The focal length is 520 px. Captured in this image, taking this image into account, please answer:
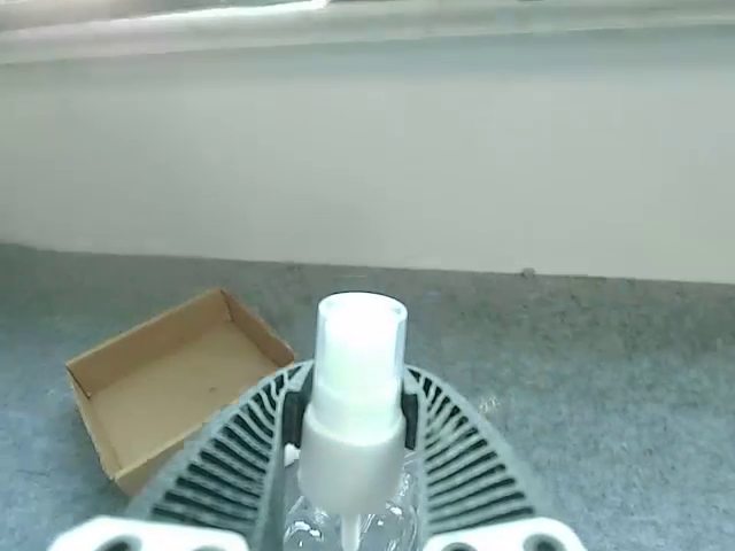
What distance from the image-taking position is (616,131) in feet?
1.422

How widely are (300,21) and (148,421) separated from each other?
352 mm

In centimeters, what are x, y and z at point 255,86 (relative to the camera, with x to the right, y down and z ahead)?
(-11.7, -17.6, 48.3)

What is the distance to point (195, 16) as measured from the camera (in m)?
0.432

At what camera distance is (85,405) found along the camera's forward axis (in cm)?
43.0

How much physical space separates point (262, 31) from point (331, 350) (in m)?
0.389

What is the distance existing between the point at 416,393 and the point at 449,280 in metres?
0.431

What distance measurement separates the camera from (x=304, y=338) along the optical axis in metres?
0.499

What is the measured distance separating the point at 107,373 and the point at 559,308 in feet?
1.386

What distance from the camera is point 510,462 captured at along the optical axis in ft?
0.300

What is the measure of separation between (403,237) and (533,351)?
0.594ft

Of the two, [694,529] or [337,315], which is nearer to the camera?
[337,315]

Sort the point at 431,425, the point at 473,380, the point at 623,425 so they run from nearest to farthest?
the point at 431,425, the point at 623,425, the point at 473,380

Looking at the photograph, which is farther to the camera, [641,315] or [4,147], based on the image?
[4,147]

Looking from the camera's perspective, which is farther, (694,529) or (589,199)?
(589,199)

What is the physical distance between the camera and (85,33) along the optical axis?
46.6cm

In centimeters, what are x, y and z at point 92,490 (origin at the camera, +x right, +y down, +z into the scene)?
(-21.9, 16.3, 39.3)

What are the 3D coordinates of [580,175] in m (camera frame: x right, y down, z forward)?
(0.178, -0.090, 0.464)

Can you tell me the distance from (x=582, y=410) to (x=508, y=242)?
18.6 centimetres

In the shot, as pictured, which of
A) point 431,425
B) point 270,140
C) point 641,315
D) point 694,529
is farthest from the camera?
point 270,140

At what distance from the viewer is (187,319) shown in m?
0.503

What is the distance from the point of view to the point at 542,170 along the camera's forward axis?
469mm

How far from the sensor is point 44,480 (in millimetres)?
405
